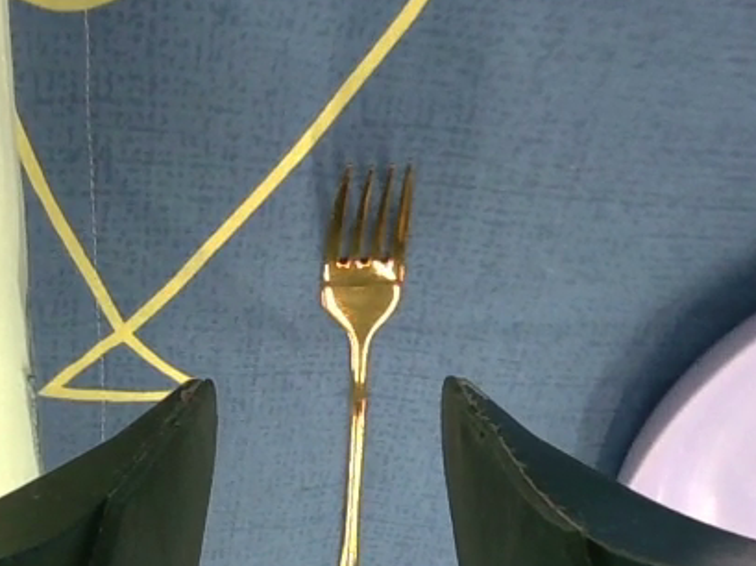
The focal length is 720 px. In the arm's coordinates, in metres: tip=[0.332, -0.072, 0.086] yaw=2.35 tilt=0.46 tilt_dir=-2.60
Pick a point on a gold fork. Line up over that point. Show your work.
Gold fork: pixel (363, 274)
Spot straight below the gripper: (303, 276)
Error right in the picture ≈ 0.017 m
Error up in the picture ≈ 0.000 m
Picture right, in the arm's axes = (cos(yaw), sin(yaw)) = (cos(2.35), sin(2.35)) = (-0.703, 0.711)
Picture up, in the arm's axes = (-sin(yaw), cos(yaw)) = (-0.711, -0.703)
Move = error right × picture right + error up × picture up = 0.017 × (-0.703, 0.711) + 0.000 × (-0.711, -0.703) = (-0.012, 0.012) m
Target = tip + move = (0.332, -0.072) + (-0.012, 0.012) = (0.320, -0.060) m
Length of the move = √((-0.012)² + 0.012²) = 0.017 m
Lined up to begin with (within 0.02 m)? 0.017 < 0.02, so yes
